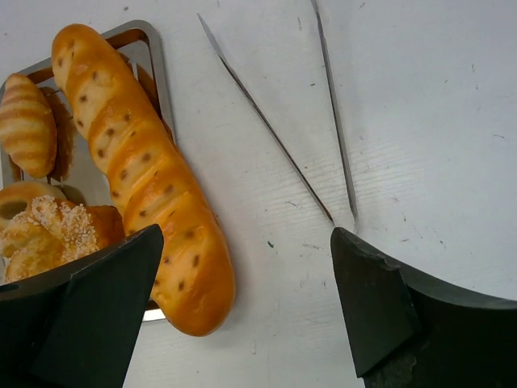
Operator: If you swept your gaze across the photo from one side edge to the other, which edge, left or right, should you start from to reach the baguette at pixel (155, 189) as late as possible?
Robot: Right.
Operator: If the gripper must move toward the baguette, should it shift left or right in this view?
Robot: Left.
